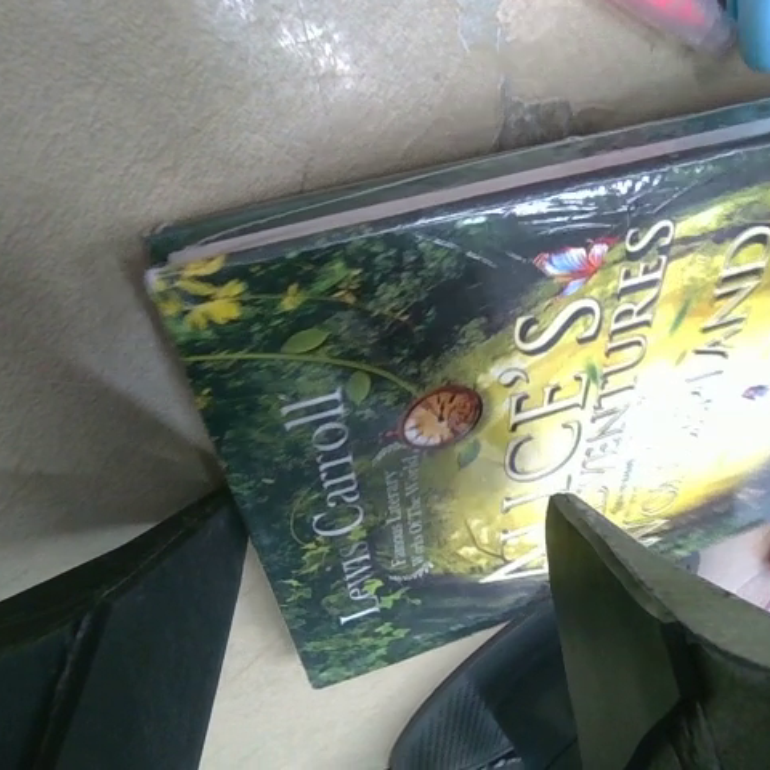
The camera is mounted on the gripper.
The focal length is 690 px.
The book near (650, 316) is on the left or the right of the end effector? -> Pretty sure it's right.
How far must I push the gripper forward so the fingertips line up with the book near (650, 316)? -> The book near (650, 316): 2.1 centimeters.
